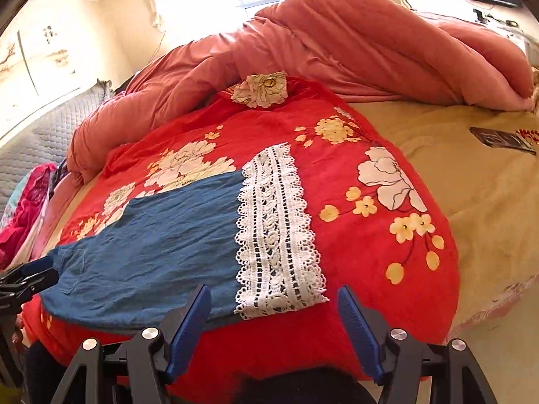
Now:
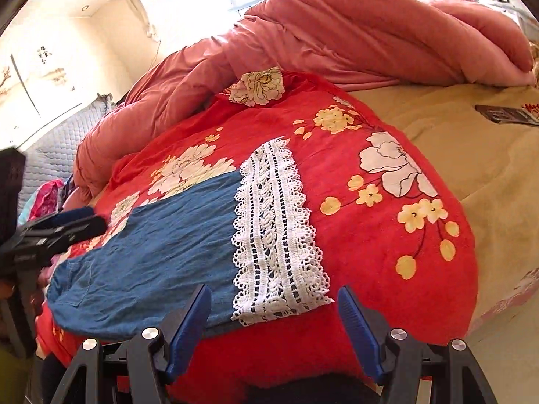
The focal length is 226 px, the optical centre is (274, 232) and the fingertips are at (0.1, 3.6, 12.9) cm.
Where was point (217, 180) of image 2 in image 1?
[219, 178]
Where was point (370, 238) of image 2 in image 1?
[364, 246]
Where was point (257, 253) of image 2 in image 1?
[260, 252]
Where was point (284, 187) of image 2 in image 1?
[287, 192]
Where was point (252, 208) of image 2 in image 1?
[255, 209]
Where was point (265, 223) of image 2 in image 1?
[268, 224]
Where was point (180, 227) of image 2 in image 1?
[181, 222]
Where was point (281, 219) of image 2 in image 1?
[284, 222]
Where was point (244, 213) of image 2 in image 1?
[247, 214]
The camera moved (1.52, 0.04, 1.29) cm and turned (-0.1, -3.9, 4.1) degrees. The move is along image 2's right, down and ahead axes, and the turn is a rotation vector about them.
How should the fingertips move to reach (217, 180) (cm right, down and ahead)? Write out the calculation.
Match in image 1: (219, 178)
Lens distortion: small
Without the rotation = (219, 178) rotated by (0.1, 3.9, -4.1) degrees = (231, 182)
Shift in x = 231 - 217 = 14 px
Pixels from centre = 231 - 274 = -43 px
Depth = (focal length × move right - pixels from centre × move ahead) / shift = (226 × 1.52 - (-43) × 1.29) / 14 = (343.52 - (-55.47)) / 14 = 398.99 / 14 = 28.5 cm
Right of the camera ≈ -7.4 cm
Down from the camera ≈ -6.9 cm
From the fingertips = (right, down, depth) - fingertips = (-7.4, -6.9, 28.5) - (0.1, 3.6, 12.9) = (-7.5, -10.5, 15.6) cm
Between the fingers? no
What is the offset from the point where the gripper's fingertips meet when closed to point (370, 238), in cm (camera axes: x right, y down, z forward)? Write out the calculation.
Match in image 1: (364, 246)
Lens distortion: small
Without the rotation = (364, 246) rotated by (0.1, 3.9, -4.1) degrees = (383, 239)
Shift in x = 383 - 370 = 13 px
Pixels from centre = 383 - 274 = 109 px
Depth = (focal length × move right - pixels from centre × move ahead) / shift = (226 × 1.52 - 109 × 1.29) / 13 = (343.52 - 140.61) / 13 = 202.91 / 13 = 15.6 cm
Right of the camera ≈ 7.1 cm
Down from the camera ≈ 0.5 cm
From the fingertips = (right, down, depth) - fingertips = (7.1, 0.5, 15.6) - (0.1, 3.6, 12.9) = (7.0, -3.1, 2.7) cm
Between the fingers? no
